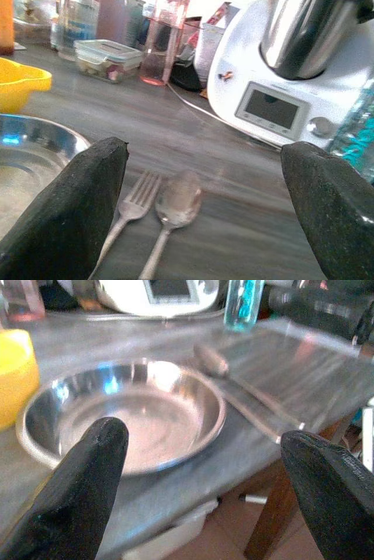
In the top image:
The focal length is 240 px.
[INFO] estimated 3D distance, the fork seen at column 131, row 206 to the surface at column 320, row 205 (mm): 172
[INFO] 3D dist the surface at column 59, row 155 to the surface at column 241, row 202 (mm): 200
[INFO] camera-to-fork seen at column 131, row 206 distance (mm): 211
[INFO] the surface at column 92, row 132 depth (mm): 304
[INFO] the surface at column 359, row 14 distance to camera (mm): 425
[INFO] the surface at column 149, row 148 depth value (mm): 313
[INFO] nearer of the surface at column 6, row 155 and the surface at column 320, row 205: surface at column 320, row 205
